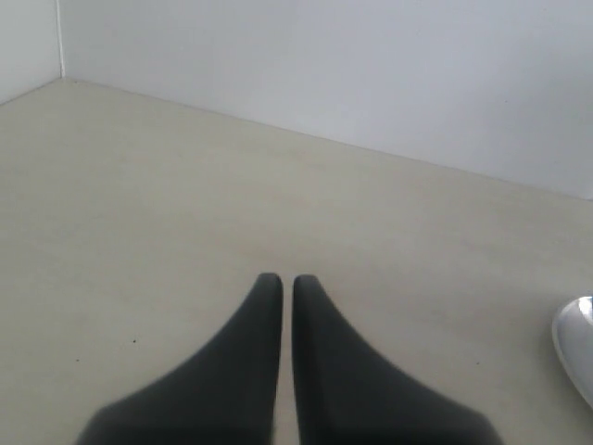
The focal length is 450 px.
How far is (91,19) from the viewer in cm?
64.9

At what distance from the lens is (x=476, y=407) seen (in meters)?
0.331

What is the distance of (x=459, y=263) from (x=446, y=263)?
0.050ft

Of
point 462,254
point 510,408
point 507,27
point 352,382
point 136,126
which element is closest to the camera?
point 352,382

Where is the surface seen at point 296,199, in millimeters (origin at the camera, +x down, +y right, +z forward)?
(-3, 3, 538)

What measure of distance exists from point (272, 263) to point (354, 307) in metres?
0.086

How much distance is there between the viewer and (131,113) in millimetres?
668

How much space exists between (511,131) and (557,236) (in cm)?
15.8

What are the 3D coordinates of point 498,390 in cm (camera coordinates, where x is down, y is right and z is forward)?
(14.2, 15.4, 34.7)

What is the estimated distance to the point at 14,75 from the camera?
2.070ft

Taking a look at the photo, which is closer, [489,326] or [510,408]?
[510,408]

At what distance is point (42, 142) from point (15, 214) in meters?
0.156

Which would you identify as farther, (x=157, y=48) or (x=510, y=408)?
(x=157, y=48)

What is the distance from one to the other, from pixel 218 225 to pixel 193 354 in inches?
6.42

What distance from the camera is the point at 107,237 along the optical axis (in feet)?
1.391

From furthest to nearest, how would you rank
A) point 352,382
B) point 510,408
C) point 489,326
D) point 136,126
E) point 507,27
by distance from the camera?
point 136,126, point 507,27, point 489,326, point 510,408, point 352,382

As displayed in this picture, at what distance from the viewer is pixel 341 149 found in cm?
68.2

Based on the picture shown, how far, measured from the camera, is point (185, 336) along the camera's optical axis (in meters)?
0.343

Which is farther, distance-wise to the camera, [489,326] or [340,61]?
[340,61]

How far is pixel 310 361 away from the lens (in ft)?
0.242

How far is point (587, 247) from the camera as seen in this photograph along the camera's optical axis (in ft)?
1.813

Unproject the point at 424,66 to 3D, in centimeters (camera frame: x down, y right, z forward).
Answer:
(-17.9, 17.2, 60.4)
